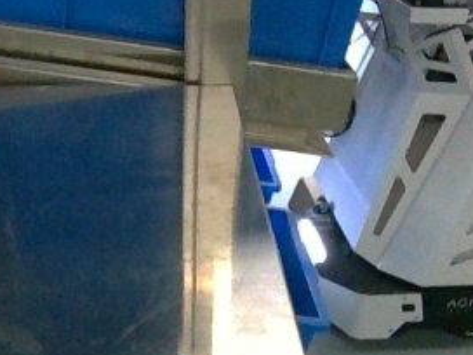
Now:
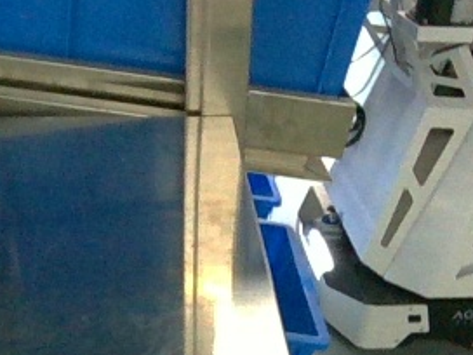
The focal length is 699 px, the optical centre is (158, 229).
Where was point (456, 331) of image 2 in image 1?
[449, 320]
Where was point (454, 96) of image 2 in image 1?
[446, 81]
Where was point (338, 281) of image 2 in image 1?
[330, 271]
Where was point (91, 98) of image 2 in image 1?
[88, 68]
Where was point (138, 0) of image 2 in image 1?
out of view
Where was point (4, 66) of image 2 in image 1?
out of view
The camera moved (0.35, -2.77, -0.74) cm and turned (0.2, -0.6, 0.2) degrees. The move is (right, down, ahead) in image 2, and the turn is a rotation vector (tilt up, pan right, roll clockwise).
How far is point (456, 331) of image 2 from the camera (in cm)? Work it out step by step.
In image 1: (449, 320)
Lens distortion: small
Without the rotation = (449, 320) rotated by (-0.2, 0.6, -0.2) degrees = (458, 322)
Parallax in y = 322 − 331 = -9 px, too small to triangulate
Depth by eye ≈ 155.8 cm
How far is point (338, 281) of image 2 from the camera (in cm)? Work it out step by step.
In image 1: (330, 271)
Lens distortion: small
Without the rotation = (330, 271) rotated by (-0.2, 0.6, -0.2) degrees = (338, 273)
Parallax in y = 273 − 281 = -8 px, too small to triangulate
Depth by eye ≈ 159.5 cm
